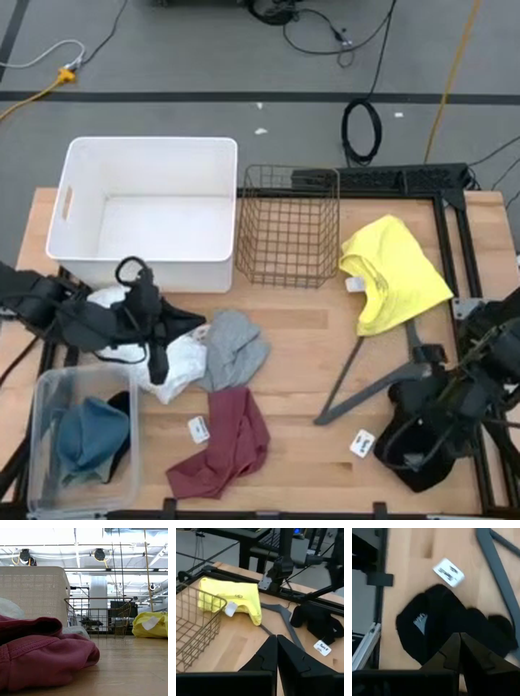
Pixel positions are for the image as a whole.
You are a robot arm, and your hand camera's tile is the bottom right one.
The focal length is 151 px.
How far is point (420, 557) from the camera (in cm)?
28.5
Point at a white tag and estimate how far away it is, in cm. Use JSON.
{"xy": [449, 572], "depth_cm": 27.5}
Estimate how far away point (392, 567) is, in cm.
29.7
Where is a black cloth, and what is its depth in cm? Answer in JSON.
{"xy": [447, 628], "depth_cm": 22.6}
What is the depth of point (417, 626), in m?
0.273
